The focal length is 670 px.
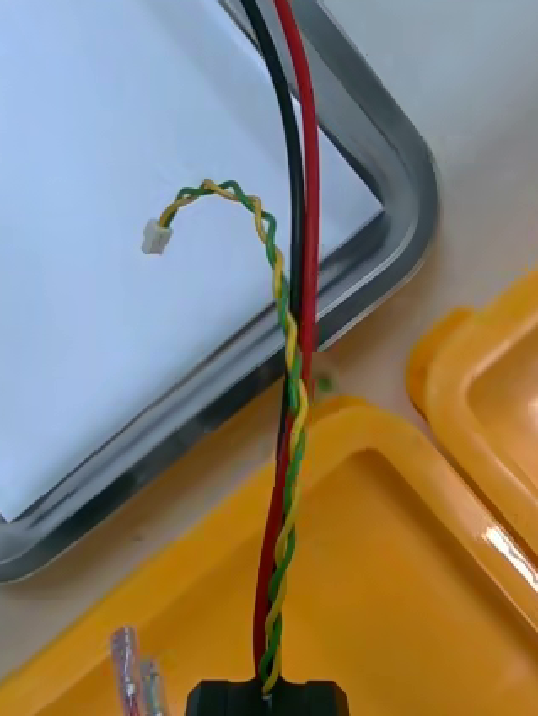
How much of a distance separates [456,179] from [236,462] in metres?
0.153

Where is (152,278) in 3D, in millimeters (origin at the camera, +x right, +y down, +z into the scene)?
(-49, -33, 281)

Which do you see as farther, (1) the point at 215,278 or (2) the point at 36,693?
(1) the point at 215,278

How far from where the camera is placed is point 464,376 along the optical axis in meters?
0.222

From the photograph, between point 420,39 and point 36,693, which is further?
point 420,39

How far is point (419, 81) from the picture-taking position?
27.5cm

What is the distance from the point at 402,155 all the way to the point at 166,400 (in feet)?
0.447

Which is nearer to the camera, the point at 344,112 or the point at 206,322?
the point at 344,112

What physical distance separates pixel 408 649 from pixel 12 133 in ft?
0.934

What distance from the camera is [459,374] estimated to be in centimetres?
22.2

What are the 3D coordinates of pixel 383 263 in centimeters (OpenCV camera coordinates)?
(4.4, -3.6, 25.6)

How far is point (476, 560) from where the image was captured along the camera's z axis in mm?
232

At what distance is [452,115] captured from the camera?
0.277 m

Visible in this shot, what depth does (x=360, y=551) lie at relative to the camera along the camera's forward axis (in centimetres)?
29.7

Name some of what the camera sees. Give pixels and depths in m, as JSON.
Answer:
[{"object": "metal tray", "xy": [395, 152], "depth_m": 0.248}]

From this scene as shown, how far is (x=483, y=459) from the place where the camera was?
22.7cm

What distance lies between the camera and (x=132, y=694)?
30.1 cm

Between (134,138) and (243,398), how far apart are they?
4.54 inches
